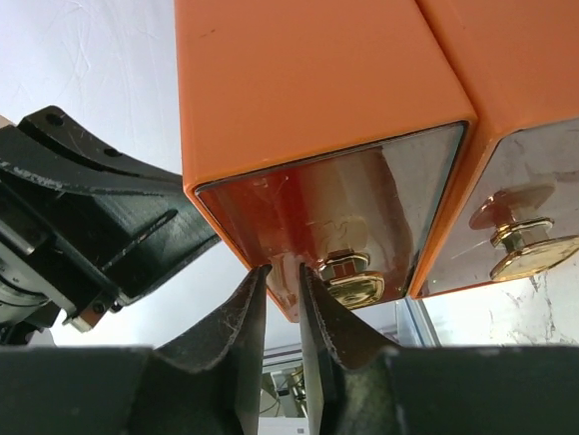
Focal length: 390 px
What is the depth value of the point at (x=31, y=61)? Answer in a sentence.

The point at (x=31, y=61) appears at a camera distance of 18 in.

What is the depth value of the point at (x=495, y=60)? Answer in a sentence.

The point at (x=495, y=60) appears at a camera distance of 4 in.

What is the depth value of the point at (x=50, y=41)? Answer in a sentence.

The point at (x=50, y=41) appears at a camera distance of 17 in.

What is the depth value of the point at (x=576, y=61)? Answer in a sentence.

The point at (x=576, y=61) appears at a camera distance of 4 in.

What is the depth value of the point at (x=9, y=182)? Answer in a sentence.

The point at (x=9, y=182) appears at a camera distance of 7 in.

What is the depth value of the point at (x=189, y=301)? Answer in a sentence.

The point at (x=189, y=301) appears at a camera distance of 30 in.

